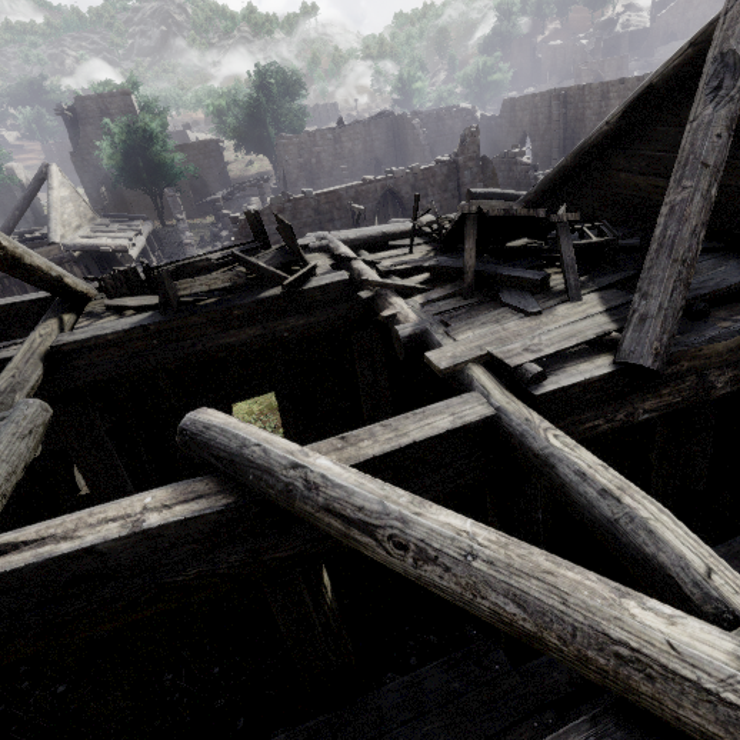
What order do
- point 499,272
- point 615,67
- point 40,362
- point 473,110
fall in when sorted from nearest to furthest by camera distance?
point 499,272, point 40,362, point 473,110, point 615,67

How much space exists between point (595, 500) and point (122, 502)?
3492mm

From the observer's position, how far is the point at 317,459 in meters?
3.29

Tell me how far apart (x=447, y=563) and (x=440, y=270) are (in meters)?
4.94

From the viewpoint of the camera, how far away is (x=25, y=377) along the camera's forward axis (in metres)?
5.90

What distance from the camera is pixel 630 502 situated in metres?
2.89

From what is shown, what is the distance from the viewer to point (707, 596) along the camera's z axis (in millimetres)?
2421

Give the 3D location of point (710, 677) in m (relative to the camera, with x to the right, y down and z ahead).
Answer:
(1.36, 1.22, 1.84)

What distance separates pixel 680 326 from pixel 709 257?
181 cm

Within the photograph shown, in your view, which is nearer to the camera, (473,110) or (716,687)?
(716,687)

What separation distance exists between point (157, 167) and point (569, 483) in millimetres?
36110

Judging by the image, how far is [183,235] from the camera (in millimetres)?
28255

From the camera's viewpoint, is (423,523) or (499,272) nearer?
(423,523)

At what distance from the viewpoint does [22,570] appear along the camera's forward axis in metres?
3.29

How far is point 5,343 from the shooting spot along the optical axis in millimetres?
6757

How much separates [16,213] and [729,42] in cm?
2614

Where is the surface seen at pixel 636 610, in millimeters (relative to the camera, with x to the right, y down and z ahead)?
(1202, 1076, 2073)

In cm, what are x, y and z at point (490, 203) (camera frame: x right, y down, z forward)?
(222, -303, 809)

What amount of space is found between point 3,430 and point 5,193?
42766 mm

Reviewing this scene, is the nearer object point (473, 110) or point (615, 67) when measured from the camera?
point (473, 110)

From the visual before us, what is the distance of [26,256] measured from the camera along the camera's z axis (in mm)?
6131

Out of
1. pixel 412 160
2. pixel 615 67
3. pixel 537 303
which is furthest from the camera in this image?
pixel 615 67

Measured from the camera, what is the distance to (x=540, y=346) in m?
4.58
